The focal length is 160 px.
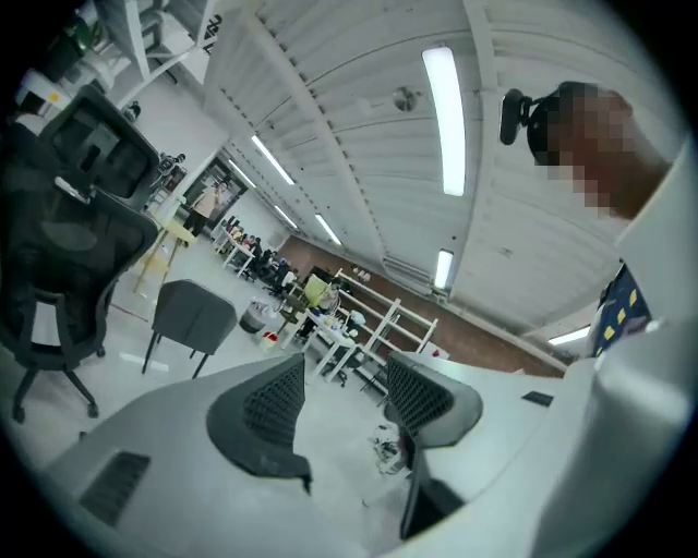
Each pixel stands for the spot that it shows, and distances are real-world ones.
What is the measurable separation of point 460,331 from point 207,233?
7.759m

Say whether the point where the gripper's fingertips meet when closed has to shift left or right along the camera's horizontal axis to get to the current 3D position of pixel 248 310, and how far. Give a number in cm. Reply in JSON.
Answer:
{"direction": "left", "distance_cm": 147.2}

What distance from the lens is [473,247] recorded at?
2214 millimetres

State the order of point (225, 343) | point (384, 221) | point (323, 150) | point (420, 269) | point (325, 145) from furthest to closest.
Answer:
point (420, 269) → point (384, 221) → point (323, 150) → point (325, 145) → point (225, 343)

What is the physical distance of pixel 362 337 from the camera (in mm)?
4076

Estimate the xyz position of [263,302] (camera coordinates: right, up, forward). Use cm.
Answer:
(-117.0, -36.1, 211.0)

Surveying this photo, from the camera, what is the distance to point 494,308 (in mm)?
3009

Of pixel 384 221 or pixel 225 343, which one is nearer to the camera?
pixel 225 343

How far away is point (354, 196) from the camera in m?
2.884

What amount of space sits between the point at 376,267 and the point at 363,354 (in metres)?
2.597

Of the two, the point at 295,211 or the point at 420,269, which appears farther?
the point at 295,211

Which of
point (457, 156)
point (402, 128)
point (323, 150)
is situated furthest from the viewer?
point (323, 150)

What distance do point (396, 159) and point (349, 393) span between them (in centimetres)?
360.9

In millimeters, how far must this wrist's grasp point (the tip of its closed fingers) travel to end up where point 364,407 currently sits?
3000

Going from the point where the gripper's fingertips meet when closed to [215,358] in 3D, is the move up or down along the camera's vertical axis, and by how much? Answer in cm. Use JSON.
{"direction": "down", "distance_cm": 74.4}

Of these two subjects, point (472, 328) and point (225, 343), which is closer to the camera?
point (225, 343)

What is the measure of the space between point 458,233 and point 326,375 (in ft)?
10.371

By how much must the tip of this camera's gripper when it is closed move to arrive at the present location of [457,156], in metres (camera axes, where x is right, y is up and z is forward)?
(0.881, 1.034, 0.911)

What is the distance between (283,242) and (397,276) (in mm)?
3994

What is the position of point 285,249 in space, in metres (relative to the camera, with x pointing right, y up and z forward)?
(-2.287, 0.992, 5.711)

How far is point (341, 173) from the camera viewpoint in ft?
8.141

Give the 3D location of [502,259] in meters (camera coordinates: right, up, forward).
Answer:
(2.336, 0.250, 1.962)

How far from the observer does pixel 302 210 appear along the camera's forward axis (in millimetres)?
5067

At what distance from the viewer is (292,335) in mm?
2481

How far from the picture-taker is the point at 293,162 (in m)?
3.167

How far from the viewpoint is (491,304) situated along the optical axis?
298.1 cm

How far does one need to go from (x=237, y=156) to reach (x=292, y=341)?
522.8 centimetres
